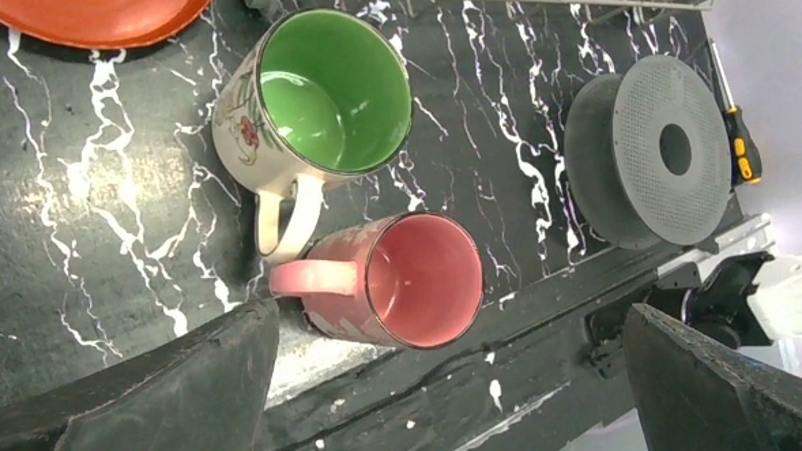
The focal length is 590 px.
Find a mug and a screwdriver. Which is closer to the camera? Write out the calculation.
Mug: at (313, 105), depth ≈ 44.3 cm
Screwdriver: at (746, 156), depth ≈ 77.6 cm
Depths: 44.3 < 77.6
Closer to the camera: mug
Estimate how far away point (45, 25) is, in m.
0.357
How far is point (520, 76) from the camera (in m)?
0.583
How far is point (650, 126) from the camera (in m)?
0.587
